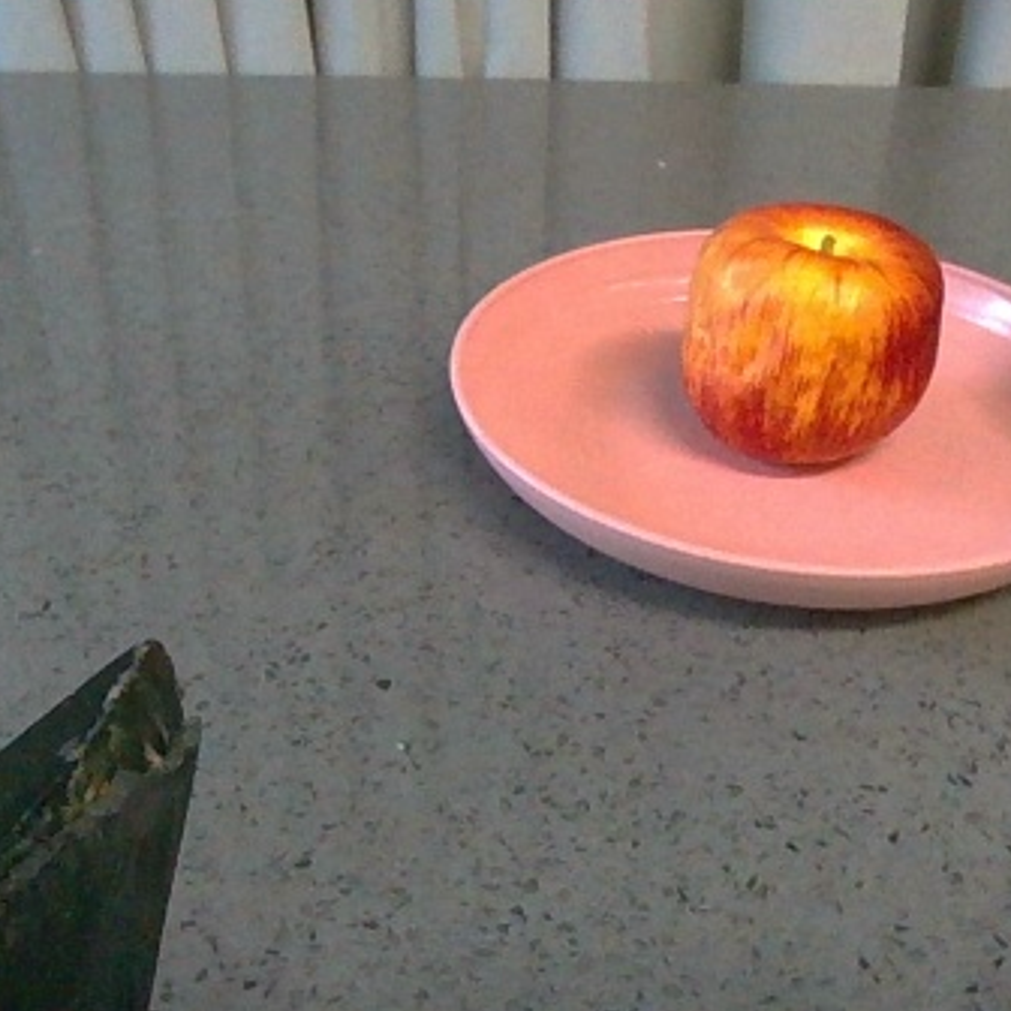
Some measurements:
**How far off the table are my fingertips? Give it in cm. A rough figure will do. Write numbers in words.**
eleven centimetres

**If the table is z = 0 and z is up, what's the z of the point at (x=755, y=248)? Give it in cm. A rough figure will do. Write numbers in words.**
seven centimetres

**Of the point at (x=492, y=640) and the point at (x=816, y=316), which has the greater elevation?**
the point at (x=816, y=316)

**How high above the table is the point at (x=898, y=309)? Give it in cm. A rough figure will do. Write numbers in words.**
six centimetres

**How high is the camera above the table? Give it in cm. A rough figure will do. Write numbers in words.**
eighteen centimetres

